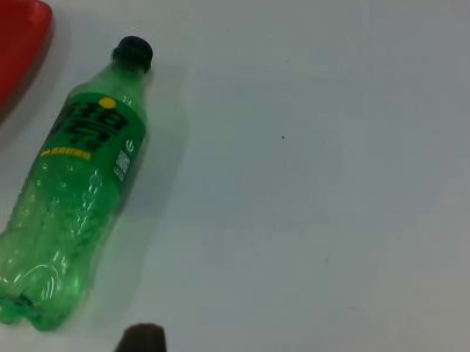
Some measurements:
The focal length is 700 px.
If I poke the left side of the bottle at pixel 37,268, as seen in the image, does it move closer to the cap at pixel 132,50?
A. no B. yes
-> B
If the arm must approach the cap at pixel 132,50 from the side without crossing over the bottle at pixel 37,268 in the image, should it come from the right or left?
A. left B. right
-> B
